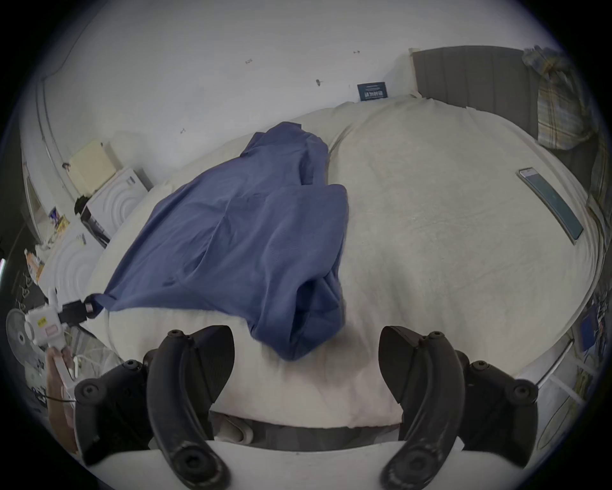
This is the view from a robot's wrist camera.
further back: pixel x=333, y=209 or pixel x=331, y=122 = pixel x=331, y=122
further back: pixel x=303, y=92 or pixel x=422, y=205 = pixel x=303, y=92
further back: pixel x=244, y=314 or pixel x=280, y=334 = pixel x=244, y=314
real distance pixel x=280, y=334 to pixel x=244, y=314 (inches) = 1.8
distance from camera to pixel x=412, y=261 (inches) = 5.4
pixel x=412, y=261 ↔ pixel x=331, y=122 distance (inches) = 21.4
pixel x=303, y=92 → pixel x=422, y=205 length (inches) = 42.2
